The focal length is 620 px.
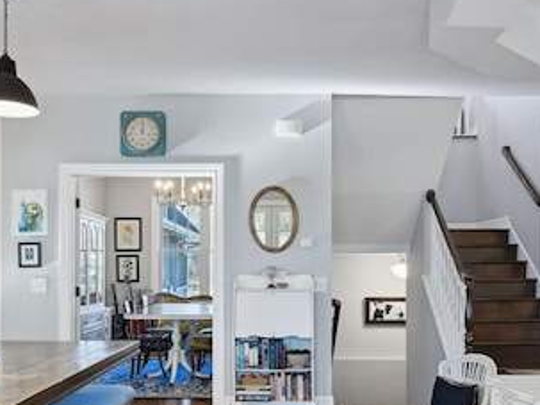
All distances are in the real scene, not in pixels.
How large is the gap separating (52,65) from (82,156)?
37.8 inches

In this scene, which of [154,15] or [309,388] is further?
[309,388]

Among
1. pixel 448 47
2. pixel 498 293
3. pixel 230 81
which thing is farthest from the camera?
pixel 498 293

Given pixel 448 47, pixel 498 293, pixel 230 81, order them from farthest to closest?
pixel 498 293 > pixel 230 81 > pixel 448 47

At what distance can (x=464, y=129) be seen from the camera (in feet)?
24.9

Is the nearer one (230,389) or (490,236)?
(230,389)

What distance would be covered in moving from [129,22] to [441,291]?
343cm

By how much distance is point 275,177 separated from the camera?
5.25 meters

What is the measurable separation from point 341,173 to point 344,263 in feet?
11.3

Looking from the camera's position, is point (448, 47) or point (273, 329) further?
point (273, 329)

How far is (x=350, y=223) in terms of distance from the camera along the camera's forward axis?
630 centimetres

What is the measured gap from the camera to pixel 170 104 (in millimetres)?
5272

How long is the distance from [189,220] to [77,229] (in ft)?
16.3

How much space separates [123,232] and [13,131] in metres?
4.39

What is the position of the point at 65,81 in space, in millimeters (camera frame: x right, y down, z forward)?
(-1582, -919, 4866)

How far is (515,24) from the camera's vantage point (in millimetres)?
3491

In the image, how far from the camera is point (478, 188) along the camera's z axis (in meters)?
7.27

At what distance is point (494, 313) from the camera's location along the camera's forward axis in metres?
5.54

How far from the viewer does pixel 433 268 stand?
5.64 m

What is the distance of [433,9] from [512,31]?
0.51m

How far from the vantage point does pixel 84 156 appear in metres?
5.23

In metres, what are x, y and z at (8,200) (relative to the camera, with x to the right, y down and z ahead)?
(-2.22, -0.01, 5.22)

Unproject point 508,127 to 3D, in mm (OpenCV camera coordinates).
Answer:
(2470, -754, 6545)
